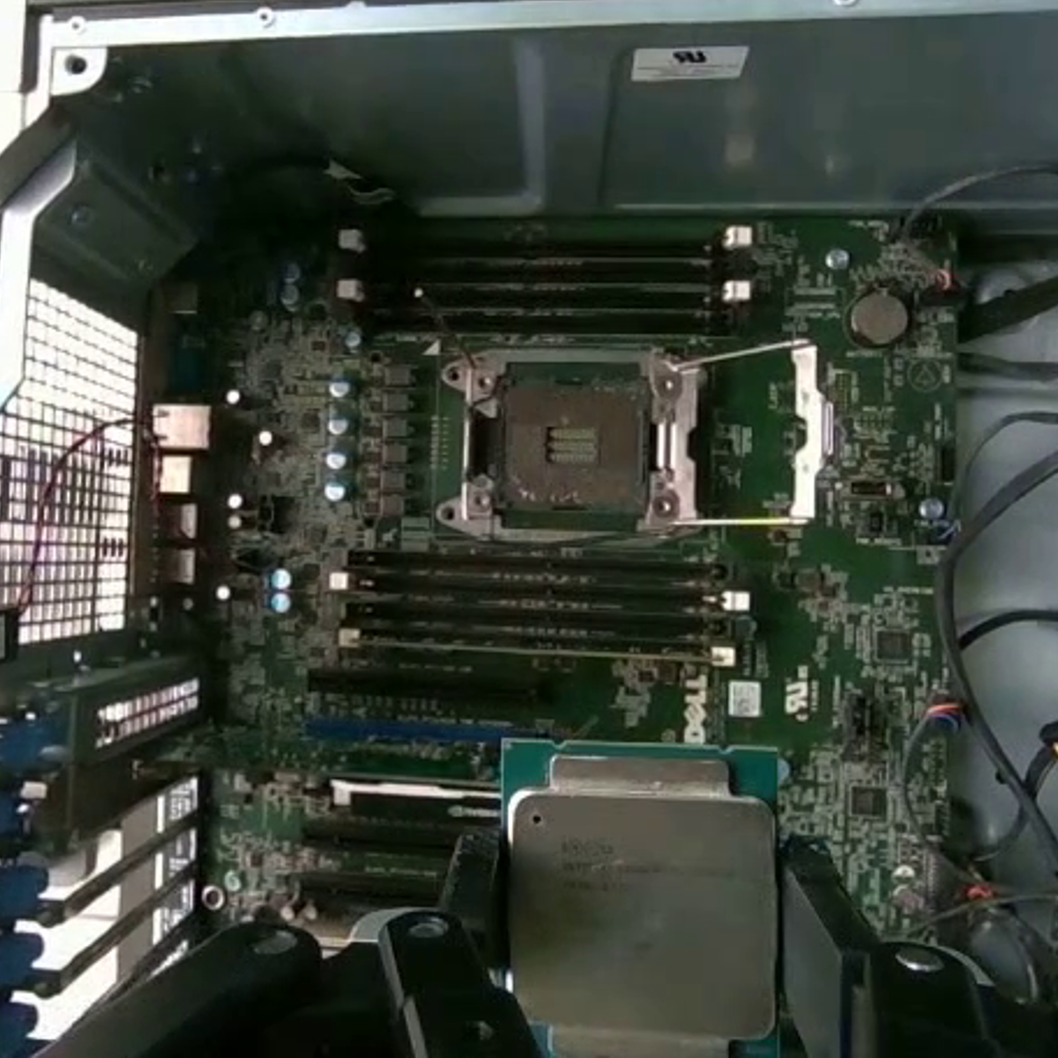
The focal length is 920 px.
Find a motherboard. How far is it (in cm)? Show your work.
Pixel: (578, 479)
Opposite edges: (165, 576), (931, 582)
Size in pixels = √((931 − 165)² + (582 − 576)²) = 766 px
True size ≈ 29.4 cm
Distance = focal length × true size ÷ size in pixels = 920 × 29.4 ÷ 766 = 35.3 cm
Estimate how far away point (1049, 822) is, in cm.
33.2
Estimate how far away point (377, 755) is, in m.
0.320
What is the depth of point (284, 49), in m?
0.251
